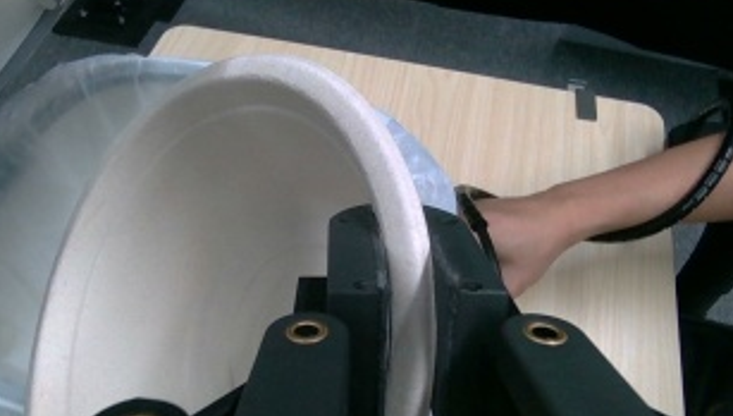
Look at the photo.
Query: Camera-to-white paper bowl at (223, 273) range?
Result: 19.0 cm.
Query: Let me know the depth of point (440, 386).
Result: 8.1 cm.
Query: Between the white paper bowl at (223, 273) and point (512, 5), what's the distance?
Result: 136.3 cm.
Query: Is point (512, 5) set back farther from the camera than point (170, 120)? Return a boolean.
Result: True
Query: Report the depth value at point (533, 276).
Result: 39.5 cm.
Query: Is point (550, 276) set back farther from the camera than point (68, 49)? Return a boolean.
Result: False
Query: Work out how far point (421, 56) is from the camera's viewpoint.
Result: 147.5 cm.
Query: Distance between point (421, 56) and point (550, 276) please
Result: 110.8 cm.
